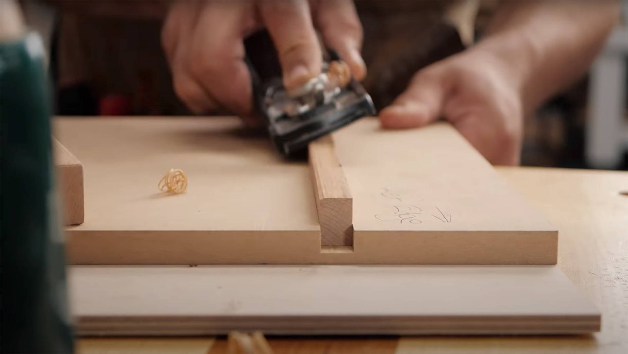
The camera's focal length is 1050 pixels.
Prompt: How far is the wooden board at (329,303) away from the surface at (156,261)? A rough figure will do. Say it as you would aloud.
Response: Five inches.

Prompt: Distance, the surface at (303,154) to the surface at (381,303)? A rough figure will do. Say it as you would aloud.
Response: Eleven inches.

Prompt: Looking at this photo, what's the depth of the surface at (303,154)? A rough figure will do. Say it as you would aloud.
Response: Thirty-three inches.

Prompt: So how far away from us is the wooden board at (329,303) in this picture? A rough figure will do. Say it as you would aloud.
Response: Twenty-two inches.

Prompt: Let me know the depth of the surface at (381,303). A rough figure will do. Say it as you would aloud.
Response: Twenty-two inches.

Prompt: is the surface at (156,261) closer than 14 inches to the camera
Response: Nope.

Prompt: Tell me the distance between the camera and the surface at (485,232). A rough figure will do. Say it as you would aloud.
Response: Twenty-four inches.

